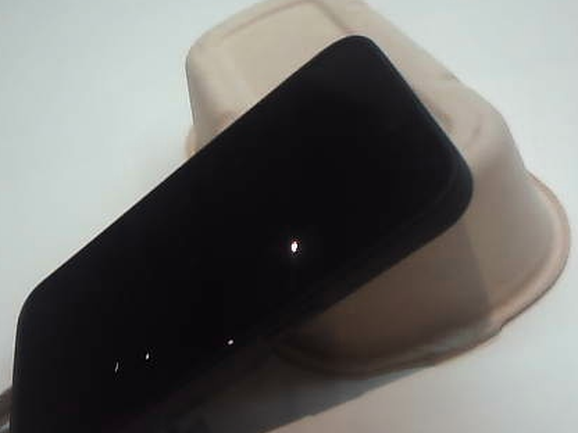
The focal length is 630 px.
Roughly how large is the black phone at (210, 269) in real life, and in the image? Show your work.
Physical size ≈ 16.2 cm
Opposite edges: (11, 419), (426, 108)
Apparent size = √((426 − 11)² + (419 − 108)²) = 519 px
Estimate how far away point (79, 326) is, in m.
0.209
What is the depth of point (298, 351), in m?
0.214
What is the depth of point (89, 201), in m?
0.316
